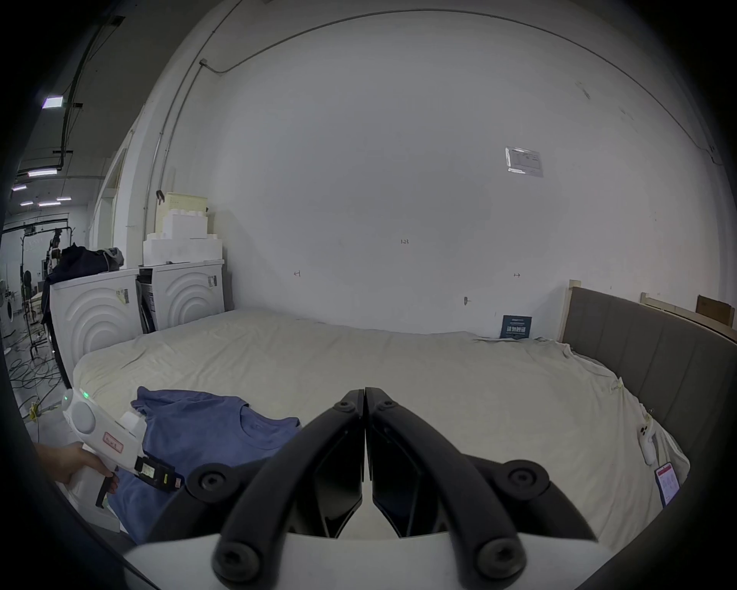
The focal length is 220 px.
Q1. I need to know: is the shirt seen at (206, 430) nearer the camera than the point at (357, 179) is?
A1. yes

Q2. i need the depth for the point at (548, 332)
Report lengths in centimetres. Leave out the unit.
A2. 94.0

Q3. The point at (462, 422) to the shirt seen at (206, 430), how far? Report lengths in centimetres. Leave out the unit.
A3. 58.5

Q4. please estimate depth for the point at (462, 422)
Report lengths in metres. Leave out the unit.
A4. 0.425

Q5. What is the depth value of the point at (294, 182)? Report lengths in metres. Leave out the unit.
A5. 1.190

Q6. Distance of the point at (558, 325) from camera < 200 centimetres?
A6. yes

